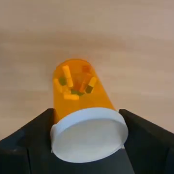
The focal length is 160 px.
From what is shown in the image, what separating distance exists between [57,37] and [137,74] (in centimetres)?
8.5

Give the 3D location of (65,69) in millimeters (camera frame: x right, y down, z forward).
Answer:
(-17, -13, 122)

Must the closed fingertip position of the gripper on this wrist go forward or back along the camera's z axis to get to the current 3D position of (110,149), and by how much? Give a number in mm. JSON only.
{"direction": "back", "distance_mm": 18}

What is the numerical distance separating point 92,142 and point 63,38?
0.282 feet

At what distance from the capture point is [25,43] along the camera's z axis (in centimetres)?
12.4

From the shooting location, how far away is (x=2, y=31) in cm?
11.6

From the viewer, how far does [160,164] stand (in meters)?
0.07

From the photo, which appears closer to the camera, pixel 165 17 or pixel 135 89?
pixel 165 17

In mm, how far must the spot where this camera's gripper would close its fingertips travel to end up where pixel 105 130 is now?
30

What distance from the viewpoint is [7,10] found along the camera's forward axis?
0.11 metres

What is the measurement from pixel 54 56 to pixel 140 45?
7.8 cm

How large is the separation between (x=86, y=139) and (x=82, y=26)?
3.51 inches

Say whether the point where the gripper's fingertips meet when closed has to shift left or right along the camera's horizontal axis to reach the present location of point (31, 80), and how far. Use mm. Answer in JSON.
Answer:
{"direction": "left", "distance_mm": 51}

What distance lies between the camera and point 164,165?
0.06 meters

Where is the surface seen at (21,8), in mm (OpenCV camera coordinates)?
(-49, -59, 112)

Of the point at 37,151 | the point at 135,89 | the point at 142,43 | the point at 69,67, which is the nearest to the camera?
the point at 37,151

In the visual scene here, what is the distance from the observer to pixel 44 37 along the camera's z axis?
0.12 metres

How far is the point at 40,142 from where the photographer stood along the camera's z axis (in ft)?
0.23

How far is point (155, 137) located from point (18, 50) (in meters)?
0.12

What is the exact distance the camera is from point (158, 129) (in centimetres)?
7.7

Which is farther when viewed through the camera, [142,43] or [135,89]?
[135,89]

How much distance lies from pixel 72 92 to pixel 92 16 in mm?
68

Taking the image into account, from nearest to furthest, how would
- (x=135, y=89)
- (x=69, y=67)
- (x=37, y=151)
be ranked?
(x=37, y=151) < (x=69, y=67) < (x=135, y=89)

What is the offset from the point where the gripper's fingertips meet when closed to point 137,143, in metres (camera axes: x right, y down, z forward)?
(0.026, 0.009, -0.027)

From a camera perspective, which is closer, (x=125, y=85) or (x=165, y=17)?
(x=165, y=17)

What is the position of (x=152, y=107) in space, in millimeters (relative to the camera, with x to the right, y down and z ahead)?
(75, 24, 186)

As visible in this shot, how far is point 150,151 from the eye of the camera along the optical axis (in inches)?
2.84
